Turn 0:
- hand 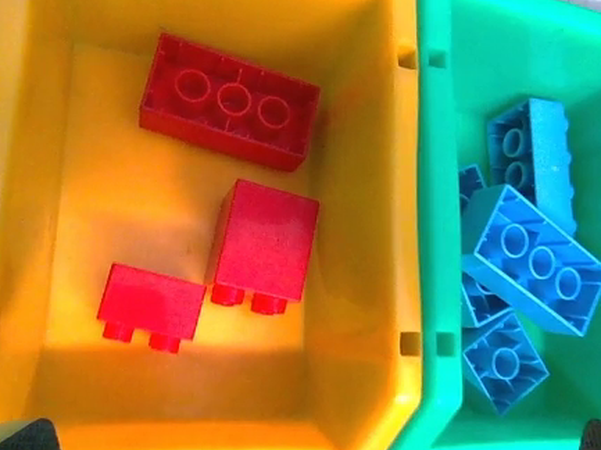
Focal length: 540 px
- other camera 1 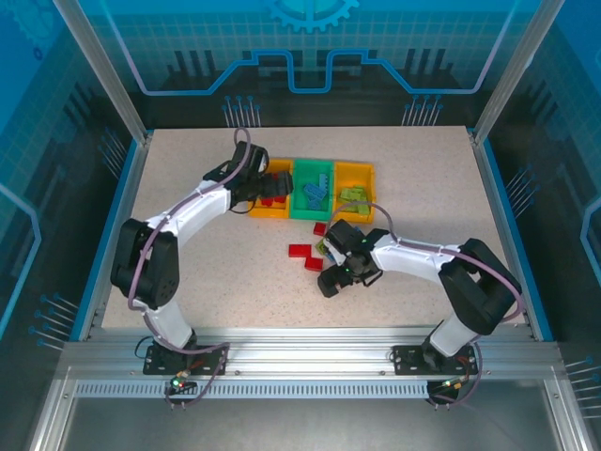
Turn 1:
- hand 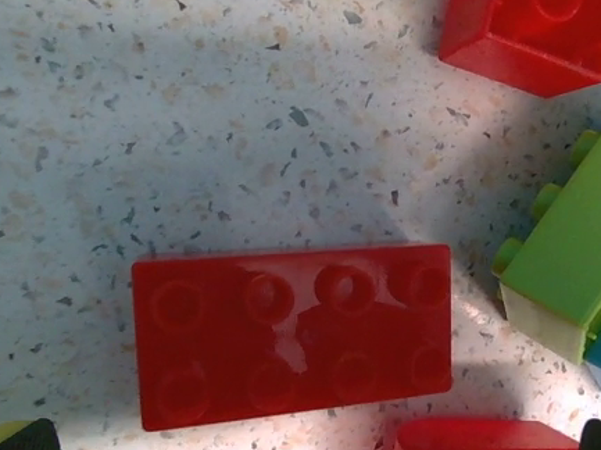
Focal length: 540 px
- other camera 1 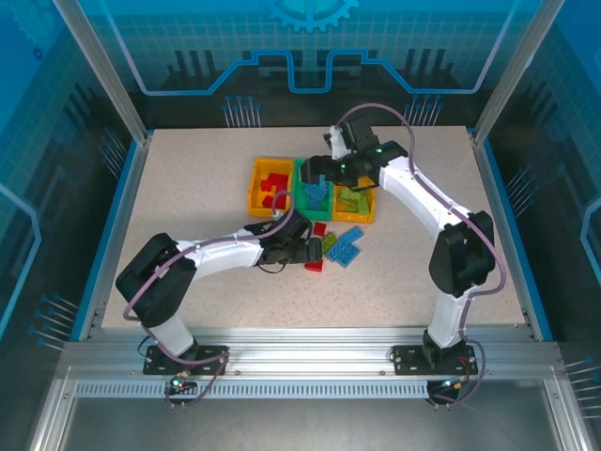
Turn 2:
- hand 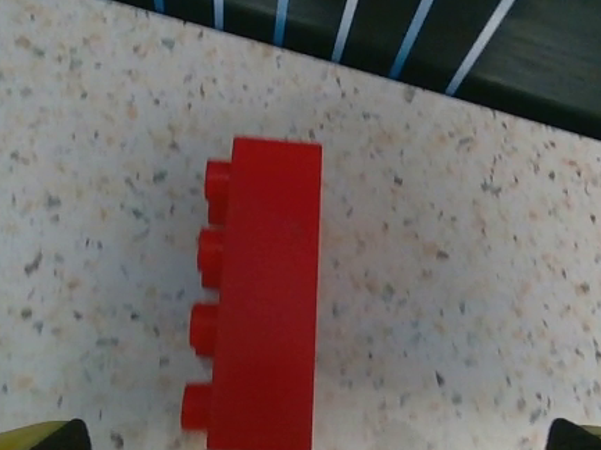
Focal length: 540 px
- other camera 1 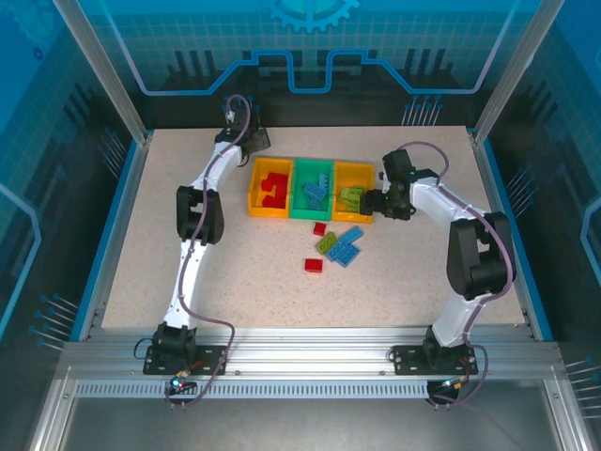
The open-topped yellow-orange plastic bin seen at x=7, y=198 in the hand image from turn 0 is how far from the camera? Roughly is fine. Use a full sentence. The distance from the camera to the open-topped yellow-orange plastic bin seen at x=7, y=198 in the hand image from turn 0 is 133 mm.
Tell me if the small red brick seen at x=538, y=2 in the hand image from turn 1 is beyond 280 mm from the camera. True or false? false
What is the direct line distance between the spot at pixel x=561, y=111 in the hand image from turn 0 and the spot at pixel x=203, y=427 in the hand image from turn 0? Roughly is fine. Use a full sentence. In the real scene, the spot at pixel x=561, y=111 in the hand image from turn 0 and the spot at pixel x=203, y=427 in the hand image from turn 0 are separated by 203 mm, point to point.
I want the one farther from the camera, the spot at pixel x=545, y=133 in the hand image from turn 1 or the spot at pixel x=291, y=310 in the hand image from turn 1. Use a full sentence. Between the spot at pixel x=291, y=310 in the hand image from turn 1 and the spot at pixel x=545, y=133 in the hand image from turn 1, the one that lies farther from the camera is the spot at pixel x=545, y=133 in the hand image from turn 1.
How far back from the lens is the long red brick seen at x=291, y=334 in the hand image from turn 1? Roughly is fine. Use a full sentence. The z-distance from the camera to the long red brick seen at x=291, y=334 in the hand image from turn 1 is 103 mm.
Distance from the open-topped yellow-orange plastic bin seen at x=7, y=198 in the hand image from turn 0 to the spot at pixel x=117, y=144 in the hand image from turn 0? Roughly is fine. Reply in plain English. Straight-line distance, the spot at pixel x=117, y=144 in the hand image from turn 0 to the open-topped yellow-orange plastic bin seen at x=7, y=198 in the hand image from turn 0: 84 mm.
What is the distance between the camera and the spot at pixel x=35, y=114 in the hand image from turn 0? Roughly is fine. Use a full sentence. The distance between the lens and the spot at pixel x=35, y=114 in the hand image from turn 0 is 154 mm.
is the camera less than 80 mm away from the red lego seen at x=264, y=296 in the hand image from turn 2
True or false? false
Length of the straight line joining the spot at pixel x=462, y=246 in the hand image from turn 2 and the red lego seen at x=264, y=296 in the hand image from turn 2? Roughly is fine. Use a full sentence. A string stretched from the spot at pixel x=462, y=246 in the hand image from turn 2 to the red lego seen at x=264, y=296 in the hand image from turn 2 would measure 65 mm.
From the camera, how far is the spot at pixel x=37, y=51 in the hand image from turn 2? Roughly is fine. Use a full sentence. The camera is separated from the spot at pixel x=37, y=51 in the hand image from turn 2 by 153 mm.
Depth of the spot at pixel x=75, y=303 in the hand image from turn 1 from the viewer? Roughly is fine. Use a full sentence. Looking through the camera, the spot at pixel x=75, y=303 in the hand image from turn 1 is about 112 mm away.
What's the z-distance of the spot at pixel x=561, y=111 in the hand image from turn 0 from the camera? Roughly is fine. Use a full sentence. The estimated depth of the spot at pixel x=561, y=111 in the hand image from turn 0 from the camera is 244 mm.
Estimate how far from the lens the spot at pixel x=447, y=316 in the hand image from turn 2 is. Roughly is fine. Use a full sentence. The distance from the camera to the spot at pixel x=447, y=316 in the hand image from turn 2 is 140 mm.
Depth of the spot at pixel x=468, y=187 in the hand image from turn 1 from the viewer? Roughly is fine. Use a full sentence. The distance between the camera and the spot at pixel x=468, y=187 in the hand image from turn 1 comes out to 134 mm.
